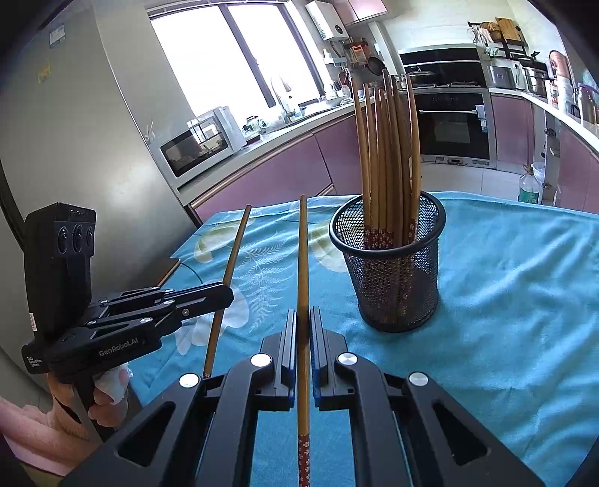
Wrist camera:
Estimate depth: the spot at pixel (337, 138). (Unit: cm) approximately 119.4 centimetres
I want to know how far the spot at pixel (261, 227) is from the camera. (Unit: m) approximately 0.428 metres
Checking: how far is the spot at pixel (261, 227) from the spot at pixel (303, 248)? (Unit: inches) approximately 11.1 inches
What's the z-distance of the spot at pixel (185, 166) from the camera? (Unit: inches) approximately 33.7 inches
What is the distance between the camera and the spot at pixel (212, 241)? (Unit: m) approximately 0.487 metres
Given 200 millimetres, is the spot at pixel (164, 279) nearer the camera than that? no
